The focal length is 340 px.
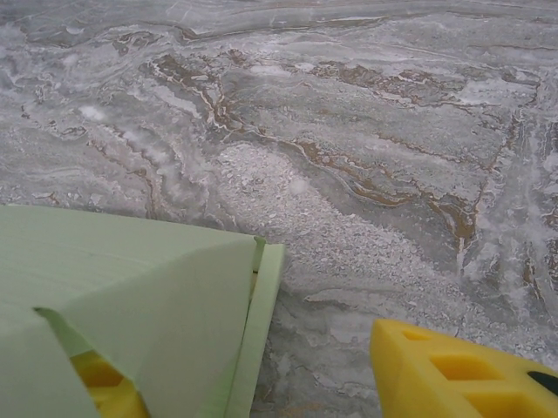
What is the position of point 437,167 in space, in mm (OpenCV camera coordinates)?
(99, -26, 213)

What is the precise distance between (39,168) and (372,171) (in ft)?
0.80

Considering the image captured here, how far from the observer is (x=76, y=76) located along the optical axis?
0.33m

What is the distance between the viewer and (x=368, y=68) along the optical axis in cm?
28.4

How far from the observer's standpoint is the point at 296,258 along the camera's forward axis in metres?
0.19

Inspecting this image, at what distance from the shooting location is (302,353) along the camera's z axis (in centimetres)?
15.7

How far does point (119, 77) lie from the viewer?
1.053 ft

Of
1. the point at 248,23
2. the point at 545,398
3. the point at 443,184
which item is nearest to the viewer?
the point at 545,398

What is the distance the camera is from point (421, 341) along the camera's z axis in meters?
0.08

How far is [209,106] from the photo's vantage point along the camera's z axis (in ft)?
0.91

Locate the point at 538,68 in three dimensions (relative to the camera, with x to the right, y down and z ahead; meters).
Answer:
(0.199, -0.109, 0.260)

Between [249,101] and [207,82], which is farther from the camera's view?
[207,82]

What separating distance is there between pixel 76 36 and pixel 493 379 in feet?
1.58

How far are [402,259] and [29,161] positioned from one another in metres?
0.28

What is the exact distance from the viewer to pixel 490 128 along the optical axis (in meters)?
0.23

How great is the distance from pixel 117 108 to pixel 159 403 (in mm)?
280

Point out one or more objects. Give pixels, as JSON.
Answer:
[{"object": "paper box", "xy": [147, 288]}]

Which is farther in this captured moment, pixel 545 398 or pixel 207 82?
pixel 207 82
